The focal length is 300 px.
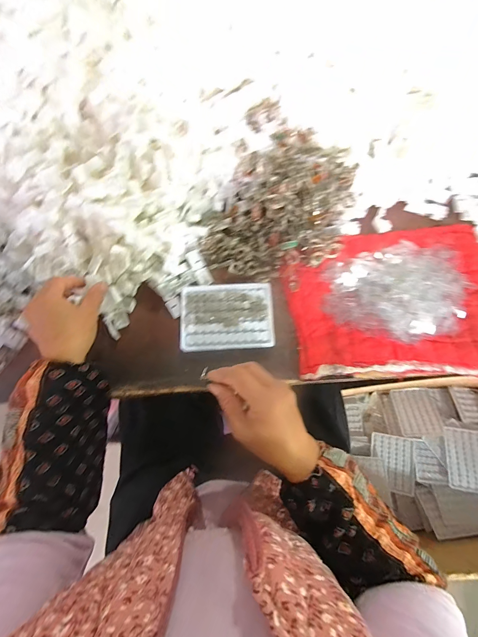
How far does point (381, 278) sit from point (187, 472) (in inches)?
16.12

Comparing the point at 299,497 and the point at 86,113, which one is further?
the point at 86,113

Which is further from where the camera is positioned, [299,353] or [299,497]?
[299,353]

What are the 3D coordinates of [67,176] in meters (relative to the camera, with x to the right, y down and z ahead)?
(-0.240, -0.199, 0.414)

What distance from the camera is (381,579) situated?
289mm

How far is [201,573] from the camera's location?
26.4 cm

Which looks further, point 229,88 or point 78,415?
point 229,88

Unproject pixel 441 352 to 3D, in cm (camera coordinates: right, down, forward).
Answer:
(27.8, 4.7, 40.6)

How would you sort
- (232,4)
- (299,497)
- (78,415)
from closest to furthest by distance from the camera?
(299,497) < (78,415) < (232,4)

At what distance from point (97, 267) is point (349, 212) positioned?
395 mm

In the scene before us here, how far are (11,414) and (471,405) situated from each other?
3.024 ft

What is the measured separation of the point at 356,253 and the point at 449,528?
65.4cm

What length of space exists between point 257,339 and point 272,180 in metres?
0.231

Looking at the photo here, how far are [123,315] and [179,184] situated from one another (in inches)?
8.49

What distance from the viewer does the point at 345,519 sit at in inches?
11.53

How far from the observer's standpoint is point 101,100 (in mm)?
404

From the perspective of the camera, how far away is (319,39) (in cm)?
42.5

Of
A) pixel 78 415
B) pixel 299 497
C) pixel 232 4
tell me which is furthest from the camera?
pixel 232 4

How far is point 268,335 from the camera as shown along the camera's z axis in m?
0.415

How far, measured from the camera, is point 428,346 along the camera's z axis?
40.8cm

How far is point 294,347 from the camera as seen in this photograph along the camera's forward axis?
41.7cm

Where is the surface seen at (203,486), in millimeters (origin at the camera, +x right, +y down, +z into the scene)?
(-55, 260, 456)

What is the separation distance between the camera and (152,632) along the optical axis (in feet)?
0.622
